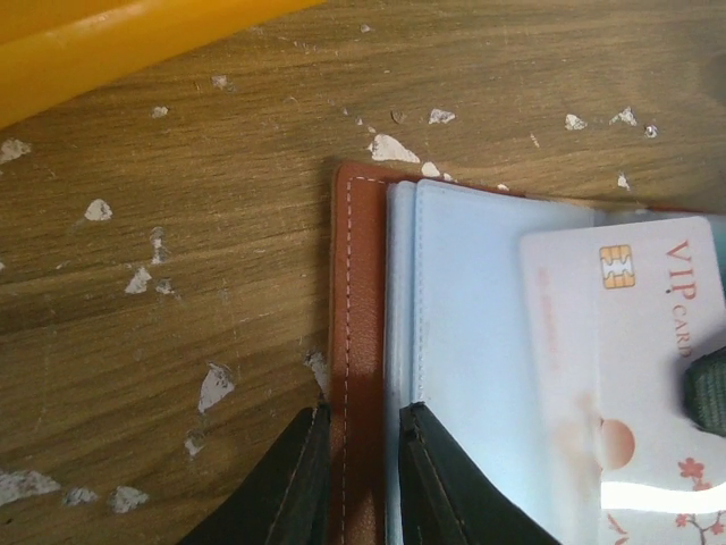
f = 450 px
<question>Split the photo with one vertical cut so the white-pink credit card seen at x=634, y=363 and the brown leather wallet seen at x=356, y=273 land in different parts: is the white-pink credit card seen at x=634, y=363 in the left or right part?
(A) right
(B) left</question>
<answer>(A)</answer>
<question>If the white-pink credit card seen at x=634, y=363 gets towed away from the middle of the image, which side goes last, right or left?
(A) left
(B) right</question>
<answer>(A)</answer>
